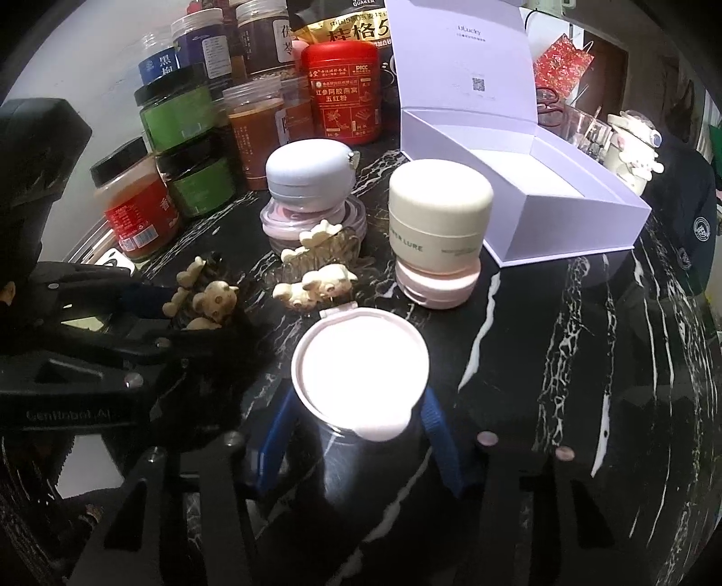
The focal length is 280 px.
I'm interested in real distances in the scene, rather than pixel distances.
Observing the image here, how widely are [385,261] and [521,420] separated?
13.0 cm

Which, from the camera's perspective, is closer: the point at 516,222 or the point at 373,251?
the point at 516,222

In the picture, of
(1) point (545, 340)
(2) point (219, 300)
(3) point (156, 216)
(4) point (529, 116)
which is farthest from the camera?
(4) point (529, 116)

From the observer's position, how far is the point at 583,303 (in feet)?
0.502

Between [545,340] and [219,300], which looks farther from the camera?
[545,340]

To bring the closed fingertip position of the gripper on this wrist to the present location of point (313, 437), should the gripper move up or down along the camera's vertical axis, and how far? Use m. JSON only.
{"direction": "down", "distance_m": 0.022}

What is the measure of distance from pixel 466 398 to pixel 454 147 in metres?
0.191

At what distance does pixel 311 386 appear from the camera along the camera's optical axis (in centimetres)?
11.5

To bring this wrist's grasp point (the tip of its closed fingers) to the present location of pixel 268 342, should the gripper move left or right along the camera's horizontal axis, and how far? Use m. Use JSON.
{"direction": "left", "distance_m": 0.052}

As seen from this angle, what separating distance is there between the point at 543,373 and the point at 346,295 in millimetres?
117

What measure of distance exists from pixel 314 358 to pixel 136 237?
0.690 ft

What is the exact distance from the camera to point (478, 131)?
29.0cm

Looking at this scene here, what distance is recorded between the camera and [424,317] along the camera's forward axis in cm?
15.5

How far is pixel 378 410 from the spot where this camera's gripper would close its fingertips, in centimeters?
2.5

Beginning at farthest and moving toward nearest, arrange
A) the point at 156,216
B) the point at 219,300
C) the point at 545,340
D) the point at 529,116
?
the point at 529,116 → the point at 156,216 → the point at 545,340 → the point at 219,300

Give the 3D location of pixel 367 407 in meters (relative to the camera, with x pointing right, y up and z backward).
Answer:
(0.004, -0.039, -0.108)

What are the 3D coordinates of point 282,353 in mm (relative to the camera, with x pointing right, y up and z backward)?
(-41, -22, -146)

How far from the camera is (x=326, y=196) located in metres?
0.134

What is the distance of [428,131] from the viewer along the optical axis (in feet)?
0.729

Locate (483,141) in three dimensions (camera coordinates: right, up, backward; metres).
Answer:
(0.174, 0.236, -0.301)

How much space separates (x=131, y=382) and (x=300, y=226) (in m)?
0.115

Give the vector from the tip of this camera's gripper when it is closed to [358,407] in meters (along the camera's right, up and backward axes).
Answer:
(-0.001, -0.002, 0.021)

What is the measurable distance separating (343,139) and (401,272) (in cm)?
26.3

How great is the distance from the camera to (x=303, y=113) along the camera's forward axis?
0.263m

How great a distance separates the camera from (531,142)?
30.2 centimetres

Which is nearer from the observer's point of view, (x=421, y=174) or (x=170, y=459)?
(x=170, y=459)

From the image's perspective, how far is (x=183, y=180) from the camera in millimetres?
203
